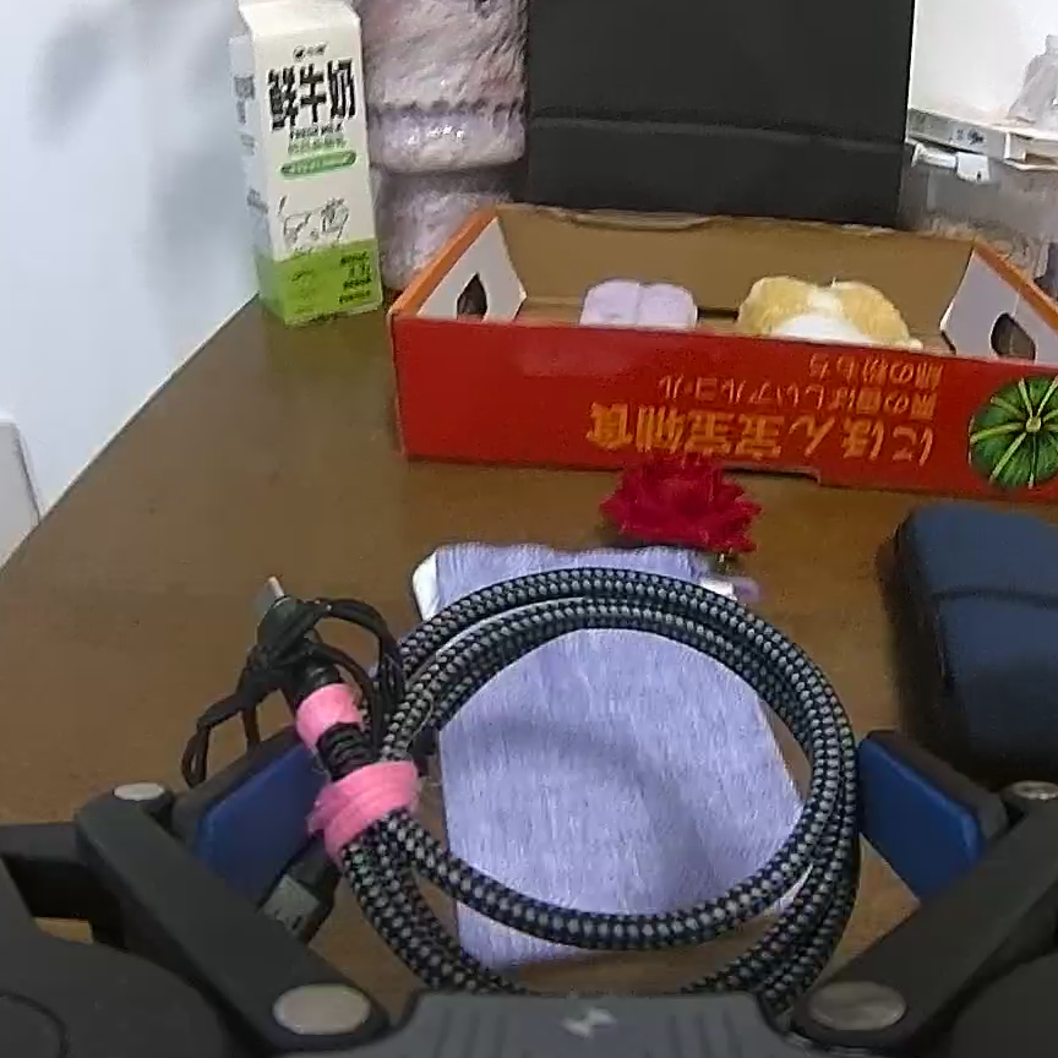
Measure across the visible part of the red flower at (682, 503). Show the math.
Physical size ~ 5.6 cm
Edge pixels: (611, 492), (758, 515)
Size in pixels = sqrt((758 - 611)**2 + (515 - 492)**2) = 149 px
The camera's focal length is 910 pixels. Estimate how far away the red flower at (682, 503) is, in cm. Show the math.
Distance = focal length * physical size / size in pixels = 910 * 5.6 / 149 = 34.2 cm
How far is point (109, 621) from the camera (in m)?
0.308
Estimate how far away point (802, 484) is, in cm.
39.6
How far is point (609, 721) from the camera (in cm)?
24.9
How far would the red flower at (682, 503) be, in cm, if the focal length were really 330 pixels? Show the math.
Distance = focal length * physical size / size in pixels = 330 * 5.6 / 149 = 12.4 cm
